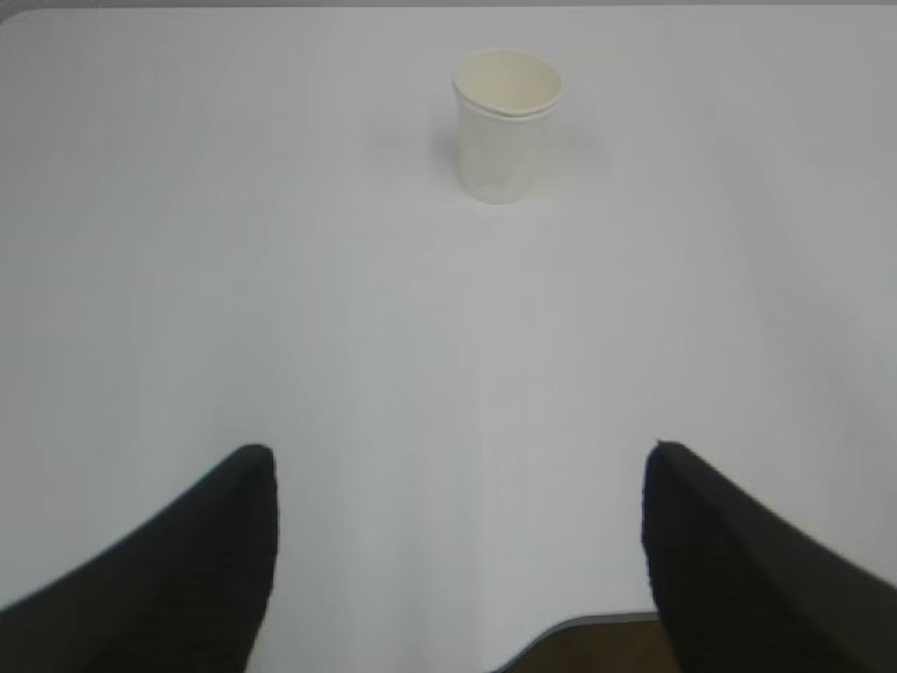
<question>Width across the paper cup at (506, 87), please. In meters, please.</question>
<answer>around 0.060 meters</answer>
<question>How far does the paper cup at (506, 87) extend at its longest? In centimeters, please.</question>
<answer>around 10.4 centimeters</answer>
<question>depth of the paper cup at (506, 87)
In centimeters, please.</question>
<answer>around 49.2 centimeters</answer>
